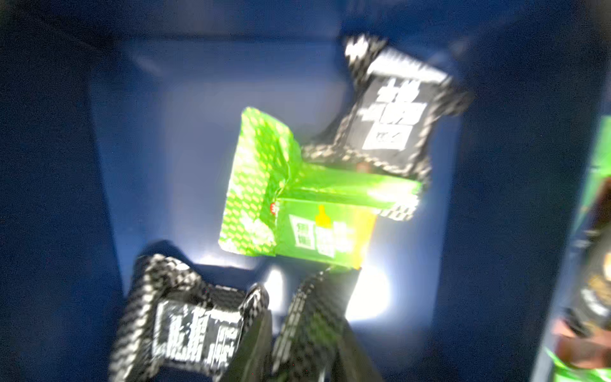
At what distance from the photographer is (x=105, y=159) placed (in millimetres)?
108

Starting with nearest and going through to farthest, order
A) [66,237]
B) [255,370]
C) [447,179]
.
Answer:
[255,370], [66,237], [447,179]

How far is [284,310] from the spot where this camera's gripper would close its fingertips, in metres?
0.038

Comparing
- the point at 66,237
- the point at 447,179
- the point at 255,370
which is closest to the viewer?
the point at 255,370

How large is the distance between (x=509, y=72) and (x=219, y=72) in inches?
4.95

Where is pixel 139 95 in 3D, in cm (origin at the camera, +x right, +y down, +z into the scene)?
(-7.9, -4.5, 10.3)

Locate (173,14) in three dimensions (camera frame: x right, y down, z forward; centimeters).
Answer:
(-4.9, -6.5, 8.2)

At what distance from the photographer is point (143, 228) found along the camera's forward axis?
116 millimetres

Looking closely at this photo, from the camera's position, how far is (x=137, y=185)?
0.111m

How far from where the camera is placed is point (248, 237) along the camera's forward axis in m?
0.107

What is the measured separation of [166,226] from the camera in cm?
11.6

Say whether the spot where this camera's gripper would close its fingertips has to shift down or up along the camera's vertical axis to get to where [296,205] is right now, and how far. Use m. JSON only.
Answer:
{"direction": "up", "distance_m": 0.046}

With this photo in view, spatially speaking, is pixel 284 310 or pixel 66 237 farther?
pixel 284 310

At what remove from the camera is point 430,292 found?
132 millimetres

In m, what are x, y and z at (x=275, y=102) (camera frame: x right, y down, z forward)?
(-0.013, -0.043, 0.106)

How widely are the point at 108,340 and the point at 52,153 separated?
91 mm

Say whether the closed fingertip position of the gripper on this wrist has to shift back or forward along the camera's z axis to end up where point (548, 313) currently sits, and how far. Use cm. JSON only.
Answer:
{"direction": "back", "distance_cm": 2.1}

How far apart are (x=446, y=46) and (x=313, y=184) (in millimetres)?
89

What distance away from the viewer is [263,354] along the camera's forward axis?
0.252 ft

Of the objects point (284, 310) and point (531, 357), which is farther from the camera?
point (284, 310)

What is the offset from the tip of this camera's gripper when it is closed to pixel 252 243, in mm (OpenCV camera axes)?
(-25, -28, 12)

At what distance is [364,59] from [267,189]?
0.222 ft

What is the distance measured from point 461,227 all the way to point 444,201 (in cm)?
1.5

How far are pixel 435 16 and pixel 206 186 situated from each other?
122 mm

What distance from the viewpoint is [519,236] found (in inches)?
3.31

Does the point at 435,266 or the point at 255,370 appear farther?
the point at 435,266

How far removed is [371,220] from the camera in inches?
3.63
